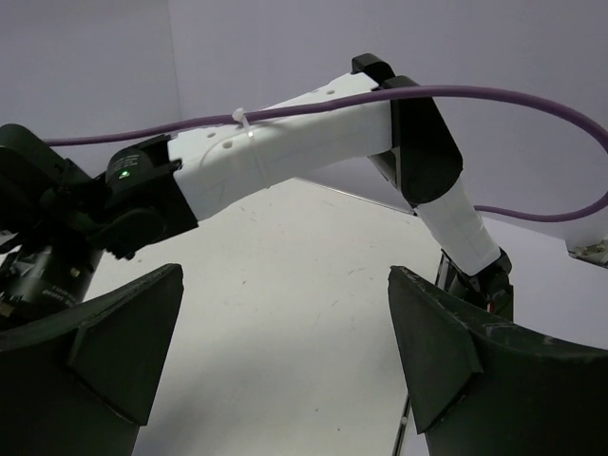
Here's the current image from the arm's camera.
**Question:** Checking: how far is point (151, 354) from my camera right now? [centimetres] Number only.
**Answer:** 12.0

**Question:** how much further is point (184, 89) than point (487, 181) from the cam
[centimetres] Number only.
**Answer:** 18.4

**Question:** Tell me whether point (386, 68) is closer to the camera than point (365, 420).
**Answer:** Yes.

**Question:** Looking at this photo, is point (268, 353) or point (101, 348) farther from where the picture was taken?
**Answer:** point (268, 353)

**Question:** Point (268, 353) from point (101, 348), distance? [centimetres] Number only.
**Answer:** 46.4

